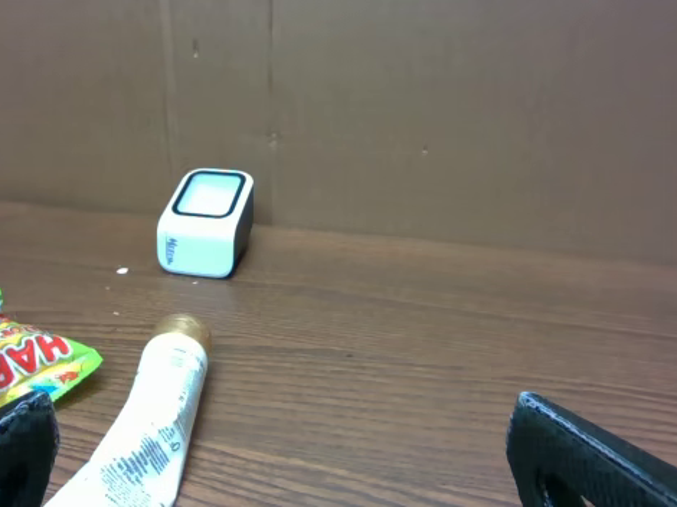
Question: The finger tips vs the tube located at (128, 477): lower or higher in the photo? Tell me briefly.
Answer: The finger tips are higher in the photo.

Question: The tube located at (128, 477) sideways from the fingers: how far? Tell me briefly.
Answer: About 3.2 inches to the left, I think.

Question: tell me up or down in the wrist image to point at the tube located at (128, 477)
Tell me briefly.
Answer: In the picture, down.

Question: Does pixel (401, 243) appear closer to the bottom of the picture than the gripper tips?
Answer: No.

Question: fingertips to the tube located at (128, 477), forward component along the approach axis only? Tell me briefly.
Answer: 4.0 inches or so.

